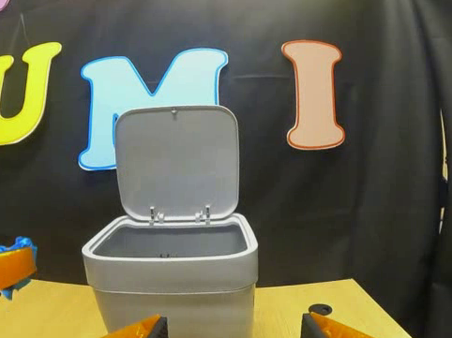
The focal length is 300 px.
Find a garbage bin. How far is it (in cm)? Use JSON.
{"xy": [144, 250], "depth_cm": 46.6}
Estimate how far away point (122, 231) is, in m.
0.43
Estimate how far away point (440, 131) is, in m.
0.62
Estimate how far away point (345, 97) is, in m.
0.66
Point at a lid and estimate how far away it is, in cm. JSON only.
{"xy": [174, 139], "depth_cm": 42.9}
